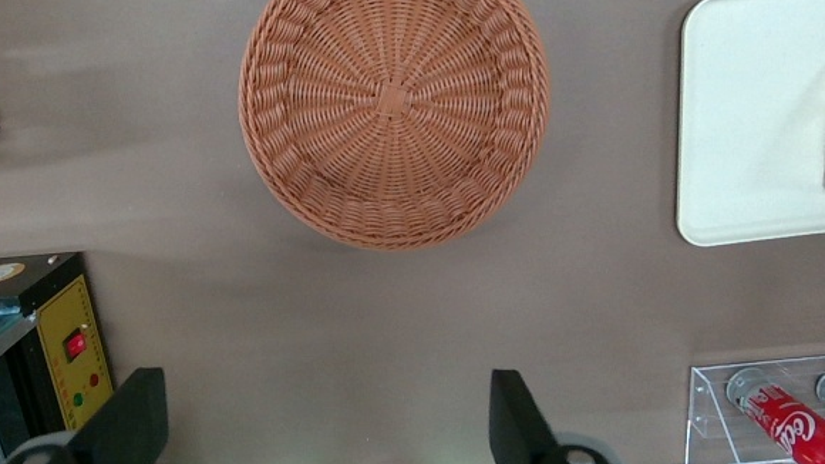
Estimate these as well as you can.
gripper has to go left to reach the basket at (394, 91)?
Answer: No.
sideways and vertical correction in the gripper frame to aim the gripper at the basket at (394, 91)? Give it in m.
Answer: 0.036 m right, 0.095 m up.
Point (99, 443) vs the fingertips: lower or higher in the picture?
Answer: Lower.
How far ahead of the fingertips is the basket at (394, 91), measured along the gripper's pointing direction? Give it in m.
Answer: 0.417 m.
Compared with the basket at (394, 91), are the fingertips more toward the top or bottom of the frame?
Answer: Bottom.
